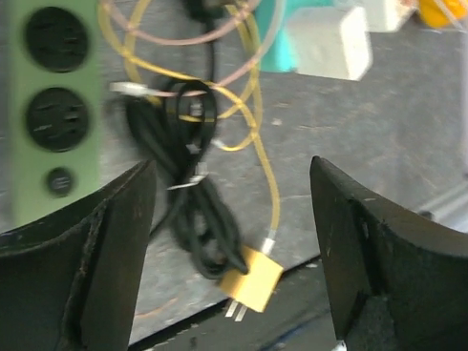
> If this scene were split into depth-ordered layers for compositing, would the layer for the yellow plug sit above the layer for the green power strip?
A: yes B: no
B
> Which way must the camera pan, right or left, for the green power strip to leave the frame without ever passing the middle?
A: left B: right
B
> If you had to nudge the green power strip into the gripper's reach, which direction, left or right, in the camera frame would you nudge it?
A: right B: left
A
